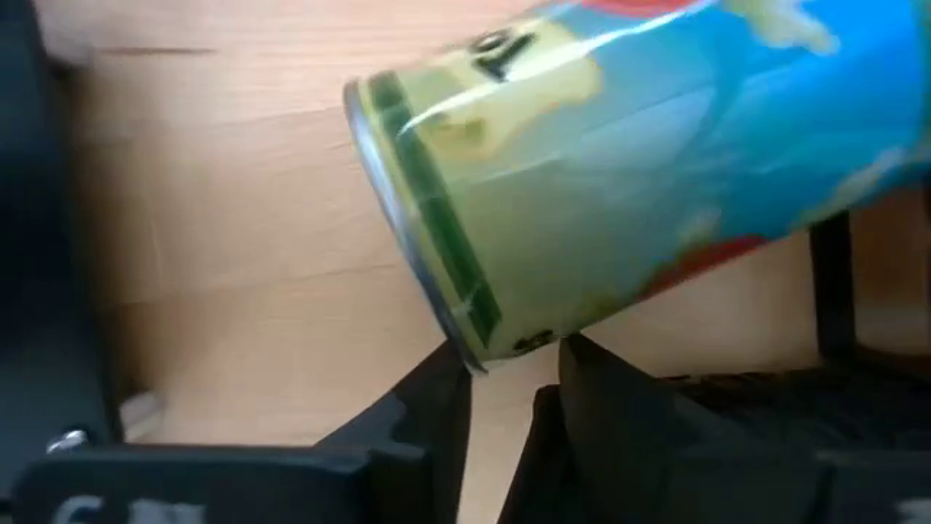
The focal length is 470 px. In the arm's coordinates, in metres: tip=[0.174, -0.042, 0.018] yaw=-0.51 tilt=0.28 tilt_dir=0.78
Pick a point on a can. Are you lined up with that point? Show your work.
Can: at (618, 140)
Where the gripper would land: (496, 322)
Gap right in the picture ≈ 0.008 m
Gap up in the picture ≈ 0.040 m
Picture right, in the arm's axes = (cos(yaw), sin(yaw)) = (cos(-0.51), sin(-0.51)) = (0.873, -0.488)
Picture up, in the arm's axes = (-sin(yaw), cos(yaw)) = (0.488, 0.873)
Move = gap right · picture right + gap up · picture up = 0.008 · (0.873, -0.488) + 0.040 · (0.488, 0.873) = (0.027, 0.031) m
New position = tip + move = (0.174, -0.042) + (0.027, 0.031) = (0.201, -0.011) m
Distance to move = √(0.027² + 0.031²) = 0.041 m
Lined up (within 0.02 m)? 0.041 ≥ 0.02, so no
